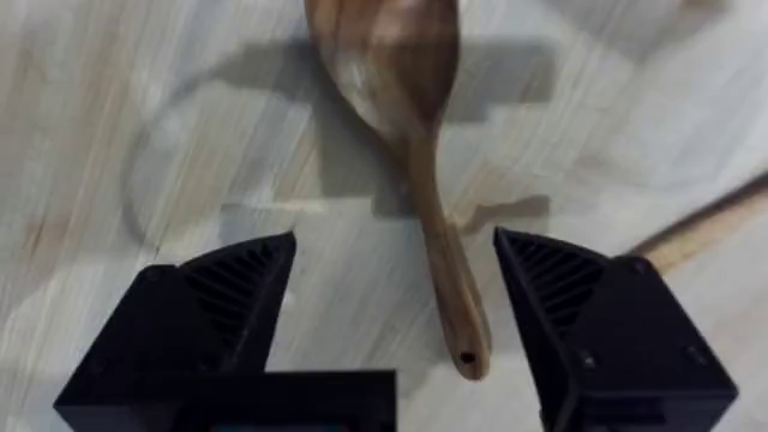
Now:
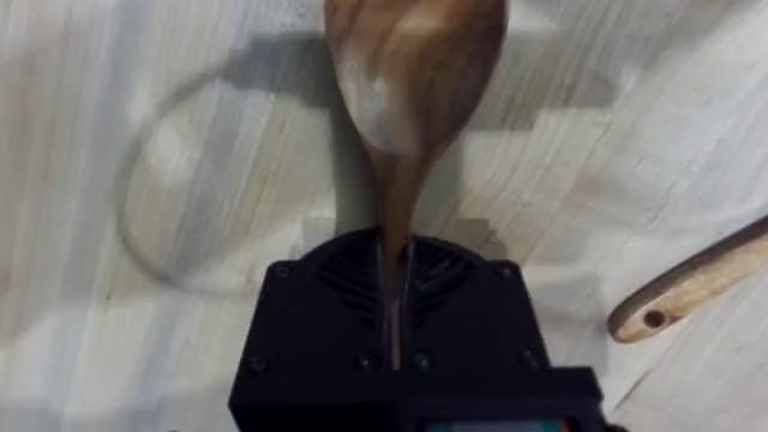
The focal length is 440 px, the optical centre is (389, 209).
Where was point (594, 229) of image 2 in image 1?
[591, 199]
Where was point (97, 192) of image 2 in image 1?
[159, 150]
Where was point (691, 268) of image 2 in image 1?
[669, 234]
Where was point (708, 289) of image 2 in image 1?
[681, 254]
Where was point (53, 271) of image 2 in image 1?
[109, 223]
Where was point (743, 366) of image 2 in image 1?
[707, 323]
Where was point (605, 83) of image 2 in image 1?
[606, 74]
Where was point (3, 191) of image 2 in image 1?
[71, 146]
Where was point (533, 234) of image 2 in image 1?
[540, 202]
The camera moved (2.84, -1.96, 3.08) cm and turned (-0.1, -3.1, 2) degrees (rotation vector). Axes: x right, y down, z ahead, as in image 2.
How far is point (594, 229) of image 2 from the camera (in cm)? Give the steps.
In image 1: (591, 199)
Lens distortion: small
Without the rotation = (591, 199) rotated by (0.1, 3.1, -2) degrees = (620, 190)
Shift in y = 190 − 229 = -39 px
Pixels from centre = 190 − 209 = -19 px
Depth = (focal length × move down − pixels from centre × move ahead) / shift = (440 × (-1.96) − (-19) × 3.08) / (-39) = (-862.4 − (-58.52)) / (-39) = -803.88 / (-39) = 20.6 cm
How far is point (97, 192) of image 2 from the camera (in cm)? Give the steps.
In image 1: (159, 150)
Lens distortion: small
Without the rotation = (159, 150) rotated by (0.1, 3.1, -2) degrees = (187, 158)
Shift in x = 187 − 97 = 90 px
Pixels from centre = 187 − 389 = -202 px
Depth = (focal length × move right − pixels from centre × move ahead) / shift = (440 × 2.84 − (-202) × 3.08) / 90 = (1249.6 − (-622.16)) / 90 = 1871.76 / 90 = 20.8 cm
